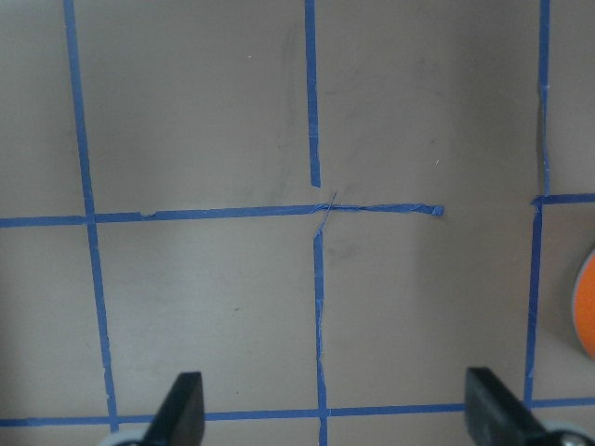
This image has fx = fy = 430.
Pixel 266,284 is 0.0 centimeters above the table.
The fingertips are 31.5 centimeters off the table.
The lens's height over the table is 46.4 centimeters.
